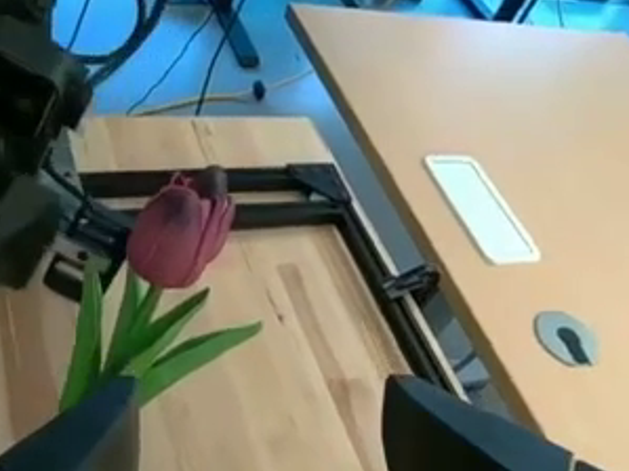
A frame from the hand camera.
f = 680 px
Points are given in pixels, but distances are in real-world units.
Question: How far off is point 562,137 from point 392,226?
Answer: 36.5cm

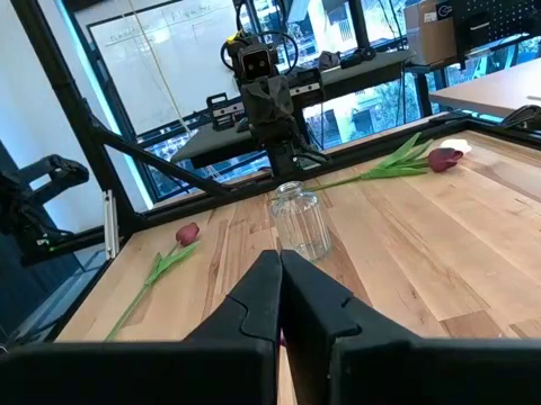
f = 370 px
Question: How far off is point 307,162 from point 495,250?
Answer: 46.4cm

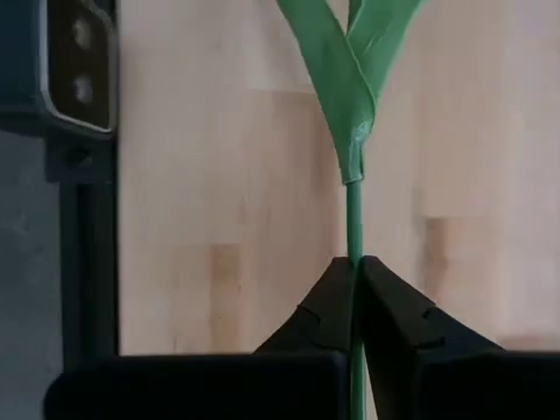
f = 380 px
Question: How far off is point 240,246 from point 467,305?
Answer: 11.8cm

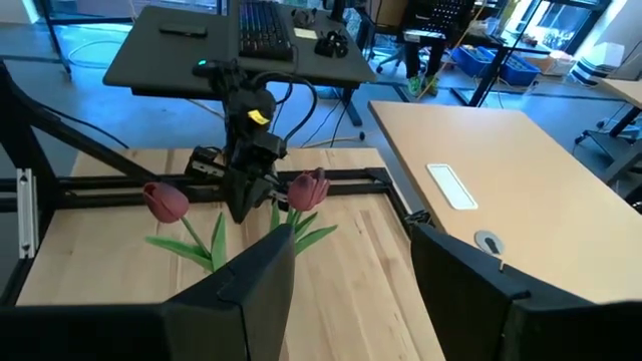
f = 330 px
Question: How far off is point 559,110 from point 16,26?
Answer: 561.2cm

